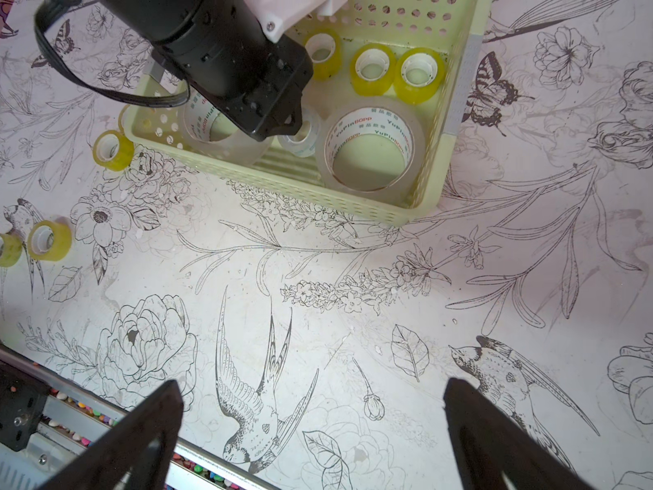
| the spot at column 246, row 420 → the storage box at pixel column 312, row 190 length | 23.0 centimeters. |
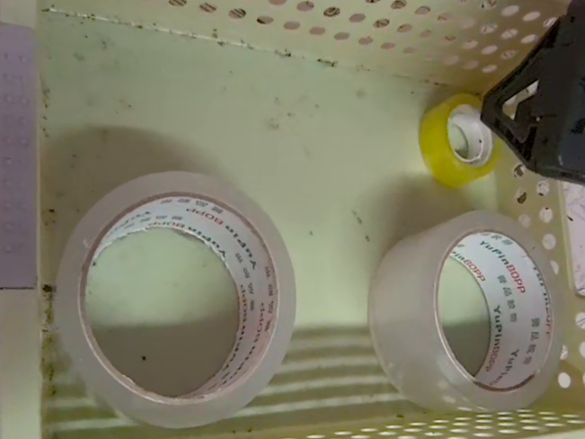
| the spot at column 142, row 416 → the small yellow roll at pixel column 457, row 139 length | 24.3 centimeters. |
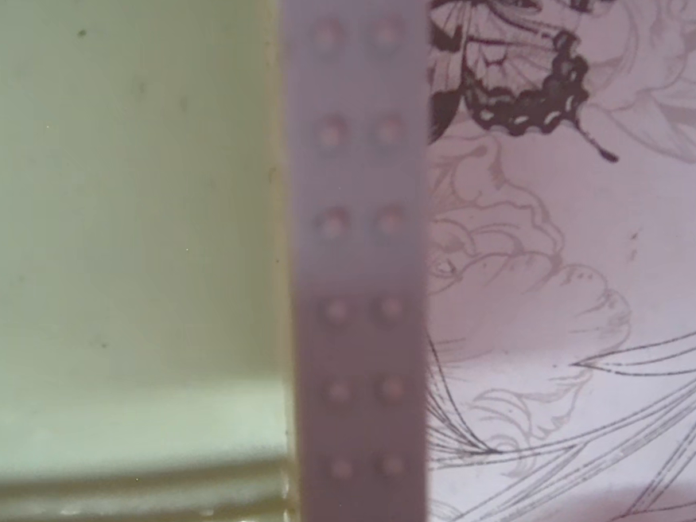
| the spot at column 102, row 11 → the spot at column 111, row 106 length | 1.8 centimeters. |
